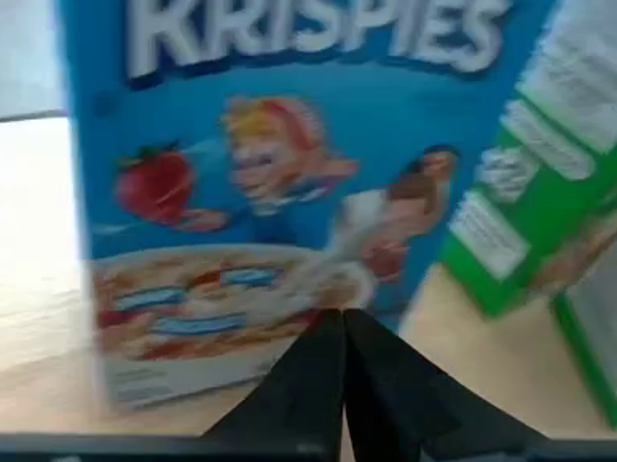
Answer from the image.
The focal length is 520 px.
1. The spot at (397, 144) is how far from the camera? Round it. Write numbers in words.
eight centimetres
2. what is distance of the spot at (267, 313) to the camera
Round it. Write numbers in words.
ten centimetres
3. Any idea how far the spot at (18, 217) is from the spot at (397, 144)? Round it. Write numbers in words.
eleven centimetres
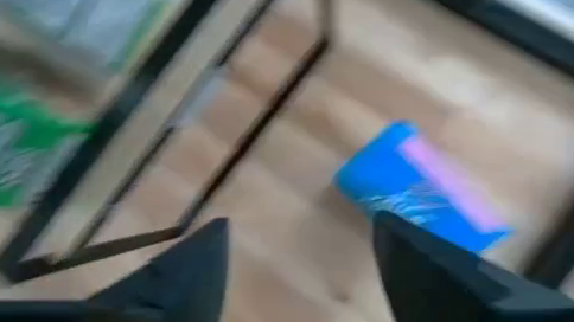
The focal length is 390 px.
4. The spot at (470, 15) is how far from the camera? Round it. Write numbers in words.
twenty-nine centimetres
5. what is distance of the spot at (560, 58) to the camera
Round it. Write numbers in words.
twenty-eight centimetres
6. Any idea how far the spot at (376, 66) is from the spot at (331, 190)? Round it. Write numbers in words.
ten centimetres
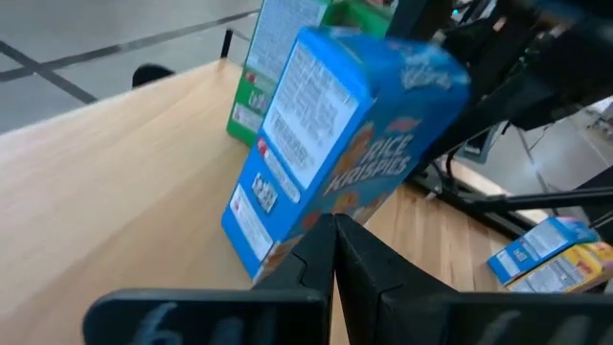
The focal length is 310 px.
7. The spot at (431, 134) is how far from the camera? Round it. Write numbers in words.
fourteen centimetres
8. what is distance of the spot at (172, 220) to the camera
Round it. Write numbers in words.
seventeen centimetres
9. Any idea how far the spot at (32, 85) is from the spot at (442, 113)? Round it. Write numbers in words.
one hundred ninety-eight centimetres
